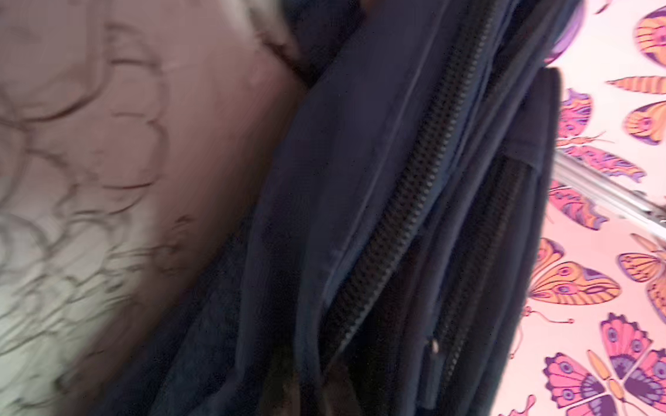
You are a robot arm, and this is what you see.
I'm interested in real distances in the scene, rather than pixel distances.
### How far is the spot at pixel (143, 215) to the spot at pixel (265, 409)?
50 millimetres

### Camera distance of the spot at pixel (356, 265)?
98 millimetres, roughly.

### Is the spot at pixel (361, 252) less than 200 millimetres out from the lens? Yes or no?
yes

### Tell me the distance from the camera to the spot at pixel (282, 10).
About 95 millimetres.

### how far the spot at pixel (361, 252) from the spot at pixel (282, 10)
It's about 60 millimetres.

